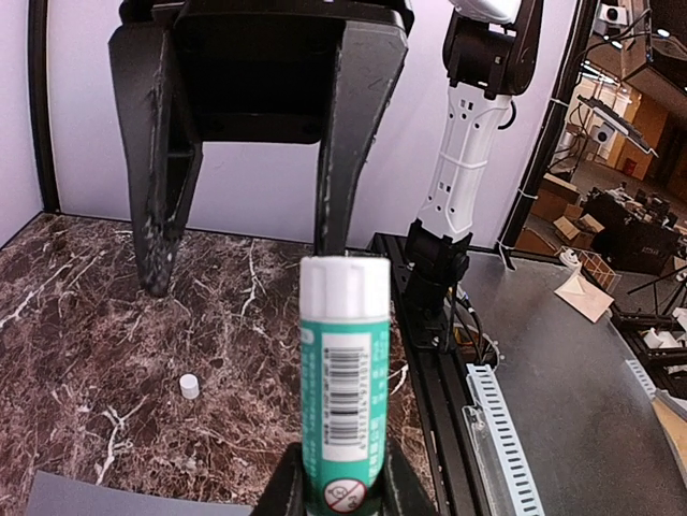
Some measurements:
**An arrow in the image starts at the small white cap at pixel <341, 287> and ends at the envelope. Ignoring vertical movement, which way does it point, left or right?**
right

**From the camera's view, does putting your hand on the left side of the envelope and pushing move the envelope toward the small white cap at pixel <341, 287>?**
no

**Would the small white cap at pixel <341, 287> need a longer hook than the envelope to pull it in to the camera?**
no

**Of the envelope and the small white cap at pixel <341, 287>, is the small white cap at pixel <341, 287> the one that isn't nearer the camera?**
no

